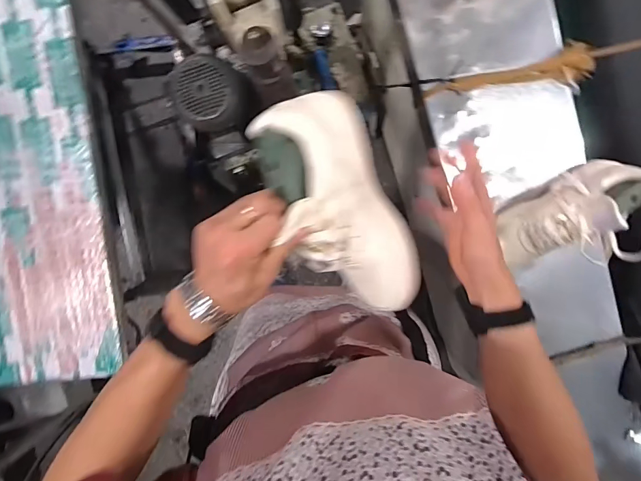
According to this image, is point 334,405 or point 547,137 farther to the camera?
point 547,137

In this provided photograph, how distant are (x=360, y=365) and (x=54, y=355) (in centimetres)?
62.0

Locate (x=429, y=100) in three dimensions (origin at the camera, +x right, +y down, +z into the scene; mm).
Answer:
(183, -236, 647)

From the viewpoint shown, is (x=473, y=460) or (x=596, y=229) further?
(x=596, y=229)

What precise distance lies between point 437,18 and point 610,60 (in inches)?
11.64

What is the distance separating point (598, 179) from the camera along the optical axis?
58.3cm

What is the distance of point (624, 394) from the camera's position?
27.71 inches

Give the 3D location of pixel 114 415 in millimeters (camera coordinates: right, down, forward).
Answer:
(-186, 158, 347)

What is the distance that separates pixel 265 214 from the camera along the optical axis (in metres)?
0.35

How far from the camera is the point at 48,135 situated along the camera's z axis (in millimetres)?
677

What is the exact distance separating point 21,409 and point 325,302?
3.786 feet

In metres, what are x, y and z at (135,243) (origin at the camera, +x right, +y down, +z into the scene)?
(-0.678, 0.011, 1.407)

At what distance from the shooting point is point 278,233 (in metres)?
0.36

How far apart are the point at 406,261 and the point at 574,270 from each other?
1.456 ft

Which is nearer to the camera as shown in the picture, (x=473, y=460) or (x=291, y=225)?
(x=473, y=460)

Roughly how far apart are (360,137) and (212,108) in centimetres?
61.4

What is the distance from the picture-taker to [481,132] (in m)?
0.66

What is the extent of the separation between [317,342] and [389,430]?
280mm

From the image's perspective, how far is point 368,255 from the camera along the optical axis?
40.4 centimetres

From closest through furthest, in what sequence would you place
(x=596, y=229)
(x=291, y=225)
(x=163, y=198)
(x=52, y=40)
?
(x=291, y=225)
(x=596, y=229)
(x=52, y=40)
(x=163, y=198)

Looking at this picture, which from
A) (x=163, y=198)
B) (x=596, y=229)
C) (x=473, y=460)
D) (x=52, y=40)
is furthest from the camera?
(x=163, y=198)

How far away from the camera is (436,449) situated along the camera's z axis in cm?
28.9

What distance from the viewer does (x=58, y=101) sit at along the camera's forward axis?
2.209 ft
